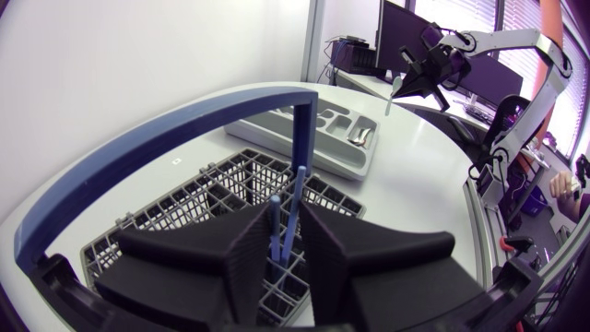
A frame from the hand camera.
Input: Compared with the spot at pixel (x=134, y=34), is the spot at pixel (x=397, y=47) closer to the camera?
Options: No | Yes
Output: No
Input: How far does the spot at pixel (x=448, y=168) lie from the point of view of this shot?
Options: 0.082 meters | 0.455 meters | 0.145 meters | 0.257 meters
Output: 0.455 meters
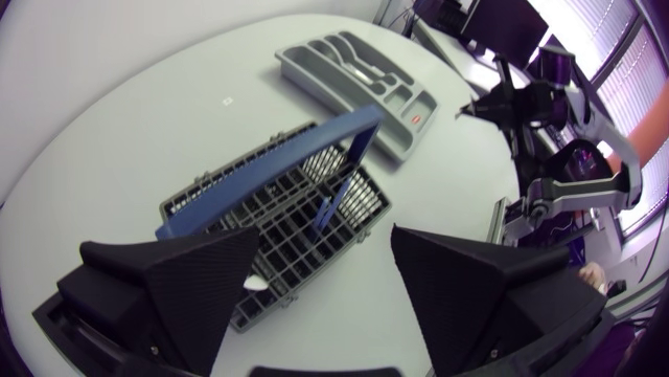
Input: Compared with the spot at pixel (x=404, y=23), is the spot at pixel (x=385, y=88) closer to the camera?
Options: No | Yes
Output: Yes
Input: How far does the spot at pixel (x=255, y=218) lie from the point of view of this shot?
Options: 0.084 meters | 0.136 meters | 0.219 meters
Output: 0.219 meters
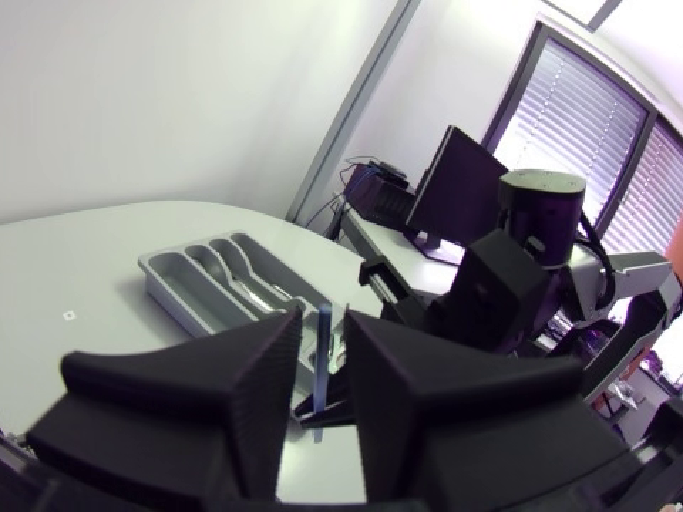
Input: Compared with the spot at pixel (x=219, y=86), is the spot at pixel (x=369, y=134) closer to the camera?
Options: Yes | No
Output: No
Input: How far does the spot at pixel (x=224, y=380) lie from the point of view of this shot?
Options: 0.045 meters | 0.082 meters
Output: 0.045 meters
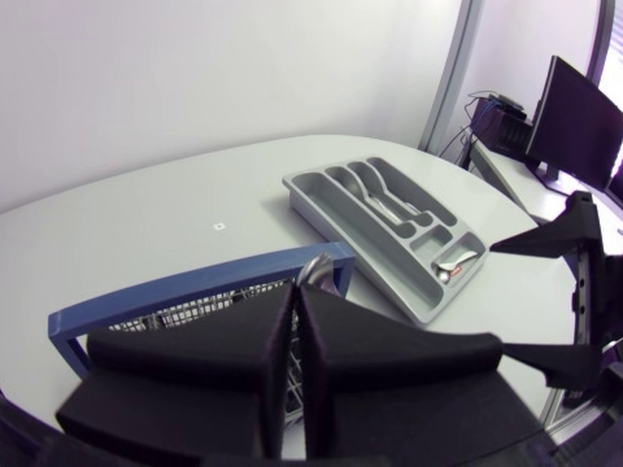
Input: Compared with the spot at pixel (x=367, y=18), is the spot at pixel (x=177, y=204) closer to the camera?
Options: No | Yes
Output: Yes
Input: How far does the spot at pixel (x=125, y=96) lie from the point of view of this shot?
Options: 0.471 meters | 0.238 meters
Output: 0.471 meters
